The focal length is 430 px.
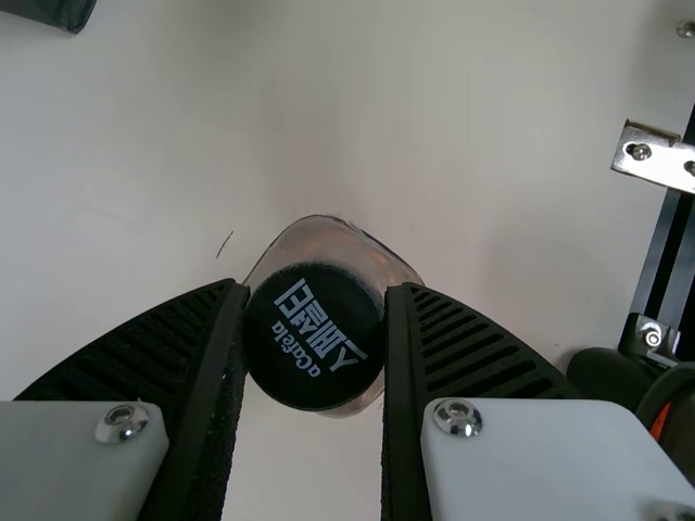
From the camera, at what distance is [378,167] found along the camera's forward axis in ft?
1.002

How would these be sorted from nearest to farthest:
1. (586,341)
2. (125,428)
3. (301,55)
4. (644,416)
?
(125,428)
(644,416)
(586,341)
(301,55)

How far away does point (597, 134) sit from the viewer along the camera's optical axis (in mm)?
296

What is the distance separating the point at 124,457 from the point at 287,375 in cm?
5.8

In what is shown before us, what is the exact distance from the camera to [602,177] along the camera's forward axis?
0.292 metres

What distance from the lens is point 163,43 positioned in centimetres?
33.2

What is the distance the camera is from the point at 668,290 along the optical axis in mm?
285

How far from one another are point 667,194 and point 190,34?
0.371 meters

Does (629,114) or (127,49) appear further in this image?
(127,49)

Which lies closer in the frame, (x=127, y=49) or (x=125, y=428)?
(x=125, y=428)

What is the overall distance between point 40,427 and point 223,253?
247 mm

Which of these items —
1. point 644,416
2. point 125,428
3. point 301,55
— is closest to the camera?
point 125,428

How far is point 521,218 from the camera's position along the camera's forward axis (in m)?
0.293

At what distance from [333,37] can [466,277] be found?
0.205 metres

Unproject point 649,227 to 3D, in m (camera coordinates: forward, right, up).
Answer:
(0.286, 0.206, 0.018)

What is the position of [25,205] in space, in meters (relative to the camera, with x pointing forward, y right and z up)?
(0.325, -0.250, 0.037)

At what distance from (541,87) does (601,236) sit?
0.114m

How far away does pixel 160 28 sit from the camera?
13.14 inches

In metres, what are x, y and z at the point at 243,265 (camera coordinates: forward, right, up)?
(0.305, -0.075, -0.008)

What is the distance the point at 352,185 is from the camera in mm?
306

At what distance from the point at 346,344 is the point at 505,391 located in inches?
1.81

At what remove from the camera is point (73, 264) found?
1.038 feet

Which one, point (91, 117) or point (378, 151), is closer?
point (378, 151)
